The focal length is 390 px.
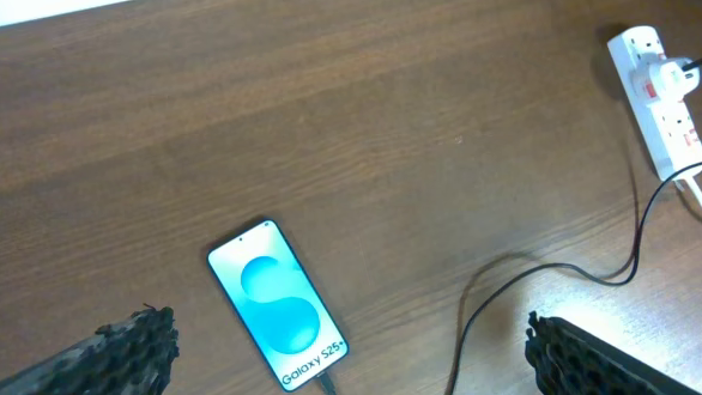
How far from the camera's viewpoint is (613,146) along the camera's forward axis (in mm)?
499

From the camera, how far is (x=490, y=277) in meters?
0.44

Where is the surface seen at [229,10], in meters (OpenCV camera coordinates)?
(-0.131, -0.202, 0.420)

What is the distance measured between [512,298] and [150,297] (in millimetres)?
384

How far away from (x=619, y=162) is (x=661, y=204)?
0.08m

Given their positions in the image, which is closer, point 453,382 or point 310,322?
point 310,322

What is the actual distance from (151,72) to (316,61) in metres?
0.17

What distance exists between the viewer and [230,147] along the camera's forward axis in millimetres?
402

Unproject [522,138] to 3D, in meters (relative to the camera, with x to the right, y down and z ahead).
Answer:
(0.212, -0.073, 0.473)

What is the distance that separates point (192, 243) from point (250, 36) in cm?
22.7

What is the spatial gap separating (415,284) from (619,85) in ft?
1.30

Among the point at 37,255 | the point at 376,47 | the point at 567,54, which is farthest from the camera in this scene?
the point at 567,54

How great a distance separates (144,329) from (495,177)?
43.4 centimetres

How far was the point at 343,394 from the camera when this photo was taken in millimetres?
394

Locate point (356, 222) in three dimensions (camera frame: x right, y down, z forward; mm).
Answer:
(6, 26, 419)

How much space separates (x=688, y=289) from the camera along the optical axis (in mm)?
497

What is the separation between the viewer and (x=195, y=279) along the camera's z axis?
0.38 meters

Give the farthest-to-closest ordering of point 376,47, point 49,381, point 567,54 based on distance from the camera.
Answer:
point 567,54 > point 376,47 > point 49,381

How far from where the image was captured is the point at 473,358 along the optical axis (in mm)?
426

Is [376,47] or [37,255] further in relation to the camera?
[376,47]

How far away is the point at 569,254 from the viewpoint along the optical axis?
0.47 meters

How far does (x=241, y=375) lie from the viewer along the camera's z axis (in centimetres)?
37.8

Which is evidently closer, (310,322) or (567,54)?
(310,322)
